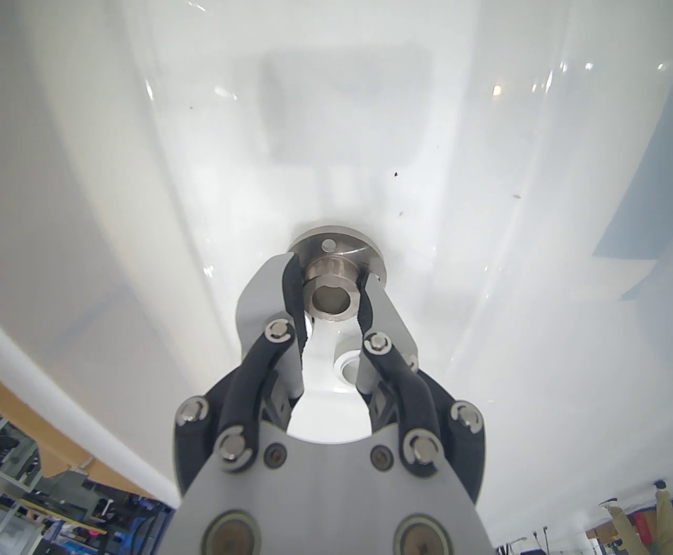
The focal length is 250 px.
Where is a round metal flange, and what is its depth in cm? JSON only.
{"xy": [335, 255], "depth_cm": 12.7}
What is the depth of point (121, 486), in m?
0.323
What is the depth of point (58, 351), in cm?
12.8
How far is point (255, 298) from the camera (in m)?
0.103
